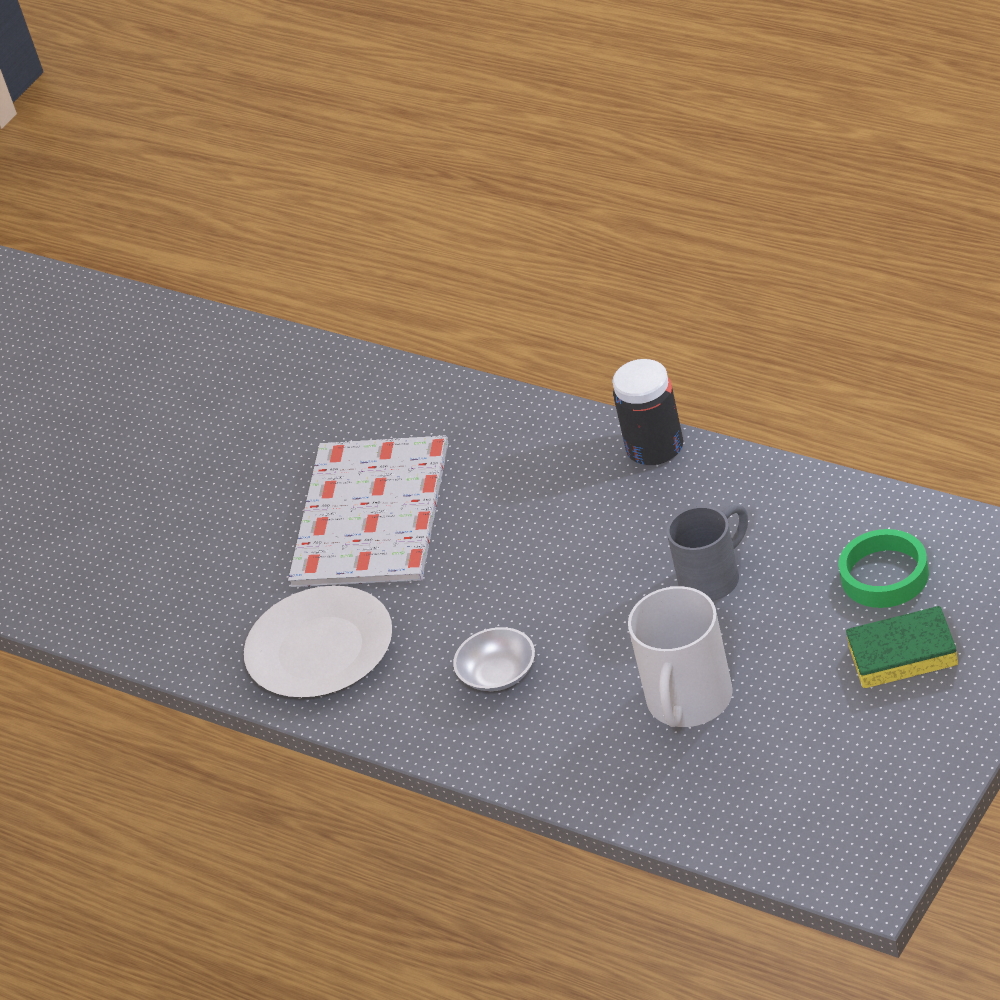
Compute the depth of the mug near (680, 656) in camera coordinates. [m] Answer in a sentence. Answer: Along the camera's viewing axis, the mug near (680, 656) is 3.23m out.
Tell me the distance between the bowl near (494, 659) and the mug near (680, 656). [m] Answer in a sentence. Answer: From the bowl near (494, 659) to the mug near (680, 656) it is 0.27m.
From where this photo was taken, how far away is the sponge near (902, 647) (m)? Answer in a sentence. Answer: Measured from the camera, the sponge near (902, 647) is 3.28m away.
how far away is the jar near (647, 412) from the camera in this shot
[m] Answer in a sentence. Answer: The jar near (647, 412) sits 3.53m from the camera.
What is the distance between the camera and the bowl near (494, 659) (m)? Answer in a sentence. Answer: Relative to the camera, the bowl near (494, 659) sits at a depth of 3.42m.
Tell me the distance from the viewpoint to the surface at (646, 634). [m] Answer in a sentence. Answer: The distance from the camera to the surface at (646, 634) is 3.31m.
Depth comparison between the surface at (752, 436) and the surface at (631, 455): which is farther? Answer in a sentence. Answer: Depth comparison of the surface at (752, 436) and the surface at (631, 455): the farther is the surface at (752, 436).
